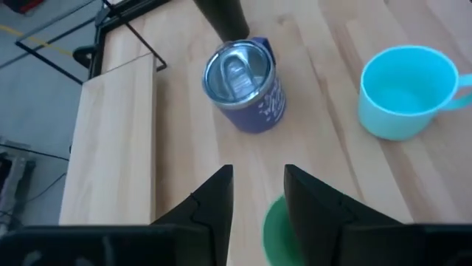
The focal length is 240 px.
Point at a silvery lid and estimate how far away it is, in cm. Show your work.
Pixel: (238, 73)
Opposite edges: (203, 83), (272, 62)
Span in the image = √((272 − 203)² + (83 − 62)²) = 72 px
Actual span ≈ 9.7 cm
Distance from the camera = focal length × actual span ÷ span in the image = 240 × 9.7 ÷ 72 = 32.3 cm
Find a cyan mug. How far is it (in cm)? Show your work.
Pixel: (411, 81)
Opposite edges: (415, 46), (415, 134)
Span in the image = 134 − 46 = 88 px
Actual span ≈ 9.9 cm
Distance from the camera = focal length × actual span ÷ span in the image = 240 × 9.9 ÷ 88 = 27.0 cm
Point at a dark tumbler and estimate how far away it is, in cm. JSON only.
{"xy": [225, 19], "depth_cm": 41.2}
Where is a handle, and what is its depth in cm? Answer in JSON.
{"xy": [461, 103], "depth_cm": 27.3}
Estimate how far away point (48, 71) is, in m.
2.368
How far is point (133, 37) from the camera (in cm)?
61.6
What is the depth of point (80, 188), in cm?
42.4
